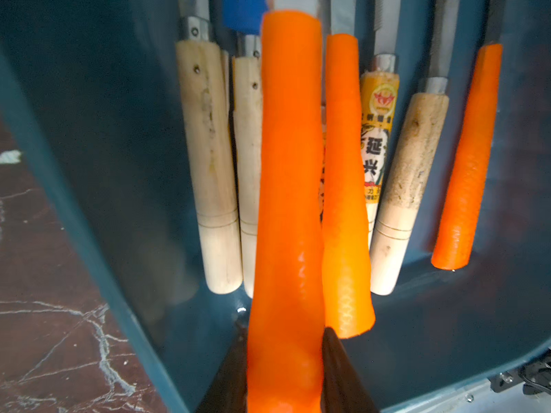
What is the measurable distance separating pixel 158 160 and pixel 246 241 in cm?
6.1

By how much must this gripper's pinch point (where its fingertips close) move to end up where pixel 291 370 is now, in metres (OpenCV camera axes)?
(0.001, 0.000, -0.020)

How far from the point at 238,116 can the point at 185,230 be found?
0.068m

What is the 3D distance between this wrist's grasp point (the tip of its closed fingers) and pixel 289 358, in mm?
21

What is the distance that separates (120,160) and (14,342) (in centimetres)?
17.3

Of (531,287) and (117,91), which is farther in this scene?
(531,287)

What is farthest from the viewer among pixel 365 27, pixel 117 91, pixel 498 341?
pixel 498 341

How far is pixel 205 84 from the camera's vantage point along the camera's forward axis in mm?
108

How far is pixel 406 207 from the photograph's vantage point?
14.6 centimetres

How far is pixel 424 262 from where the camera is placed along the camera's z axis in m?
0.193

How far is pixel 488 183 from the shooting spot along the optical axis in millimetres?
168

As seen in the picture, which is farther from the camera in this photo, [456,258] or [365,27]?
[456,258]

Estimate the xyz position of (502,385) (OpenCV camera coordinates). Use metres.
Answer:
(0.277, 0.203, 0.268)

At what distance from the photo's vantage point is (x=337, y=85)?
106 mm

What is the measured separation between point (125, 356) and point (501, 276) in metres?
0.297

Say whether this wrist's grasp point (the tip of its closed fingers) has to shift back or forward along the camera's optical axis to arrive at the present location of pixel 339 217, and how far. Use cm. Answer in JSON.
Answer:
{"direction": "forward", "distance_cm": 2.3}

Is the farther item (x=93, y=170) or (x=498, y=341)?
(x=498, y=341)

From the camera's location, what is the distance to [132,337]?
91 millimetres

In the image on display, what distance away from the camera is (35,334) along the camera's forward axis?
16.6 cm

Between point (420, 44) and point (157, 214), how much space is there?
0.561 ft

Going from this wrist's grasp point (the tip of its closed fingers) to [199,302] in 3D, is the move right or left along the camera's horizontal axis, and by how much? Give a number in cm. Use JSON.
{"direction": "left", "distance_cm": 4.9}

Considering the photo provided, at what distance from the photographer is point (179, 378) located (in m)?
0.107

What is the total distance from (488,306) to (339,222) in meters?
0.153

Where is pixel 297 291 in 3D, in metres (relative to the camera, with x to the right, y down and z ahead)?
(0.007, 0.024, 0.071)

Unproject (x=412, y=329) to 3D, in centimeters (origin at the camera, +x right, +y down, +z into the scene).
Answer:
(10.4, 8.7, 17.1)

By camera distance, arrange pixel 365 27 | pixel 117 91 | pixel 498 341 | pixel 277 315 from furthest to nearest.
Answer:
pixel 498 341 > pixel 365 27 > pixel 117 91 > pixel 277 315

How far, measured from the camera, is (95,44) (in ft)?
0.289
